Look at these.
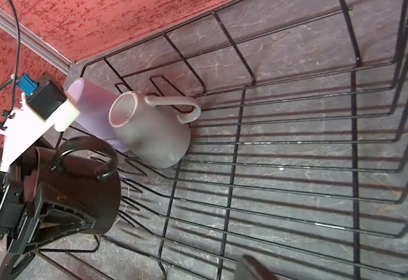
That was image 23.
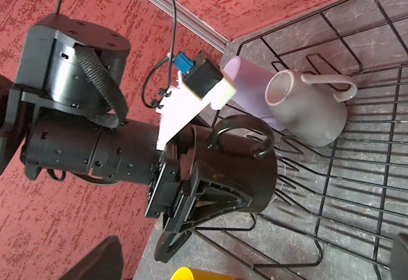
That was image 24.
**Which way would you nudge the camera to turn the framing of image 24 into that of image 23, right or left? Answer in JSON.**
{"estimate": "right"}

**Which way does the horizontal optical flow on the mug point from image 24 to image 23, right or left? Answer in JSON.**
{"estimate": "left"}

